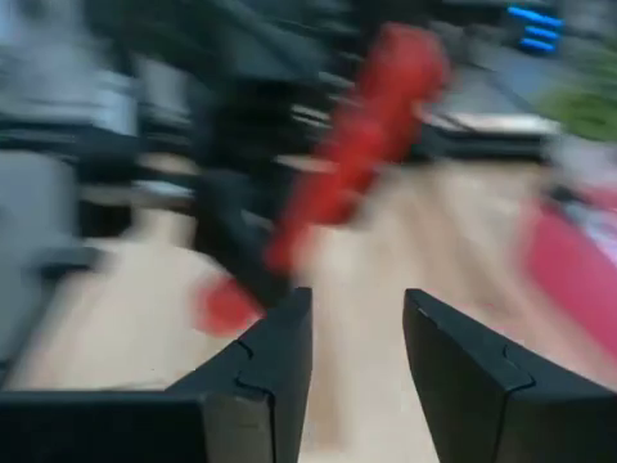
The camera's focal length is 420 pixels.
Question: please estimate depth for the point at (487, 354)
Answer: 6.9 cm

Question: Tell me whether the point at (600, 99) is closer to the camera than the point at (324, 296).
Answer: No

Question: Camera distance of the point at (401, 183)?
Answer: 57.6 cm

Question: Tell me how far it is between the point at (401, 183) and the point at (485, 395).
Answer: 52.9 cm

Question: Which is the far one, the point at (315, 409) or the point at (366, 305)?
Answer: The point at (366, 305)

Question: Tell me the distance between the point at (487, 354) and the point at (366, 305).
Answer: 33.1 cm

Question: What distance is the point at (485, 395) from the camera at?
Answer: 6.5 cm

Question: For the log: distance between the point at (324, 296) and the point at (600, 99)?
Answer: 43.5 cm

